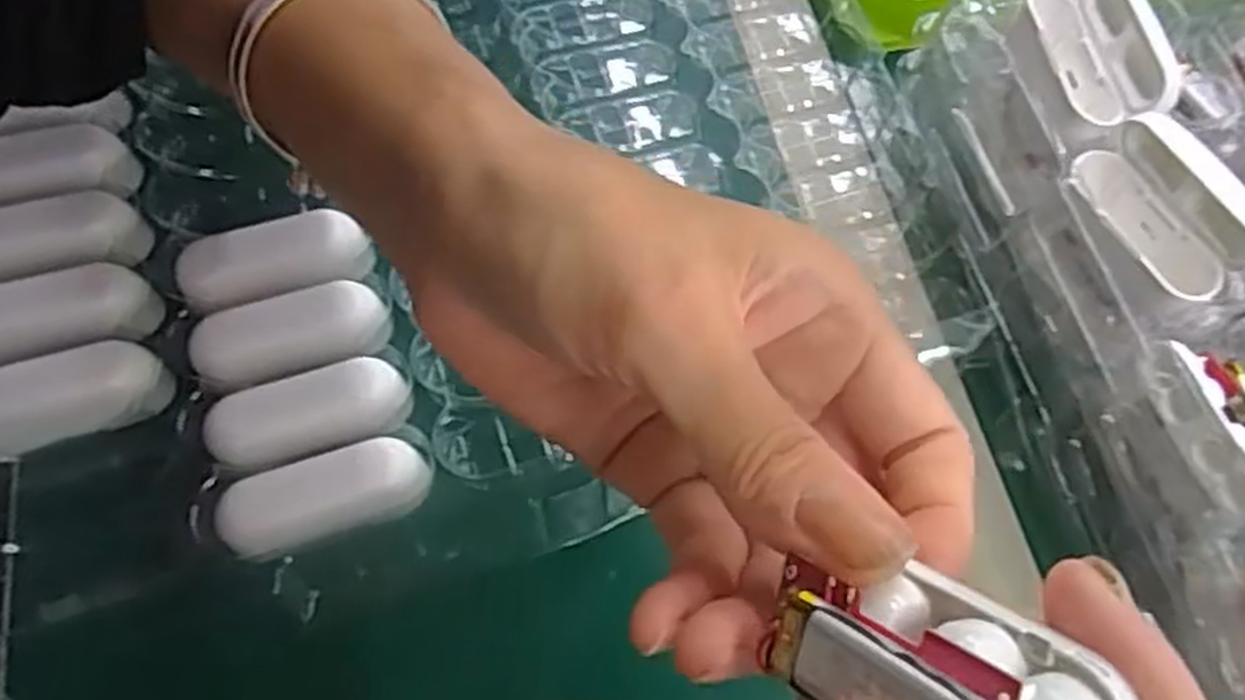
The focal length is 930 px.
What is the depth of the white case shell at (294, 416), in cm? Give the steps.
Endpoints: (205, 446), (409, 387)
Physical size ≈ 7.3 cm
Size in pixels = √((409 - 205)² + (446 - 387)²) = 212 px
Distance from the camera = focal length · physical size / size in pixels = 930 · 7.3 / 212 = 32.0 cm
